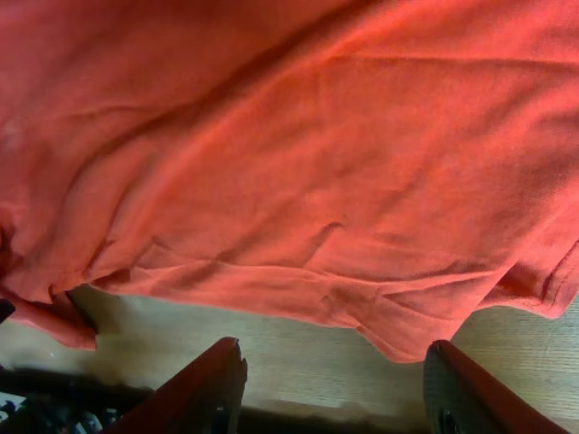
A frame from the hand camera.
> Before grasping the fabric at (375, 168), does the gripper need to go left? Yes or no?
no
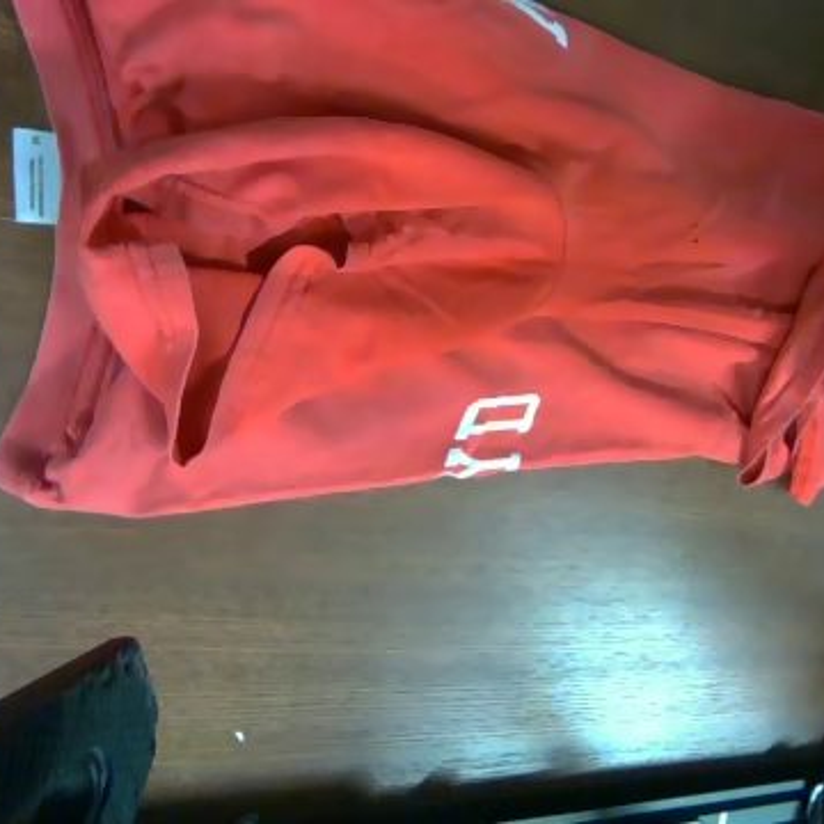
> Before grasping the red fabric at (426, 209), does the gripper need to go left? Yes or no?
yes
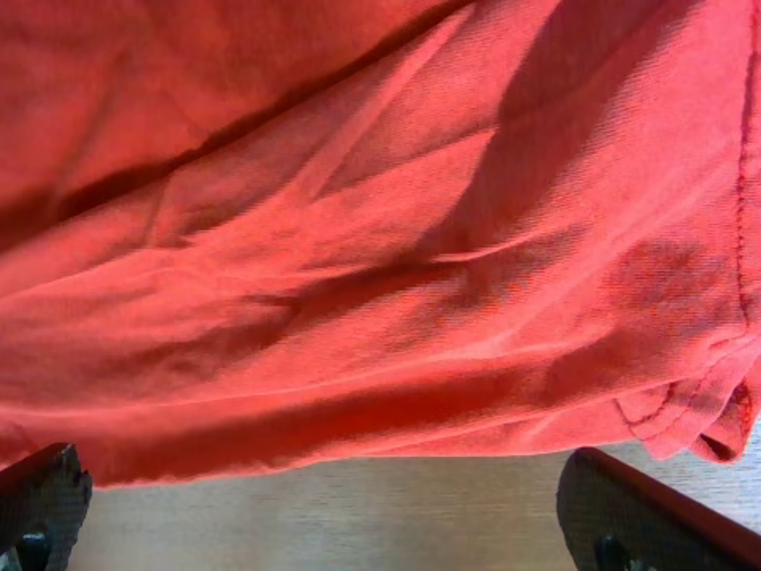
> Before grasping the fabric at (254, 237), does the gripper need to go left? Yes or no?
yes
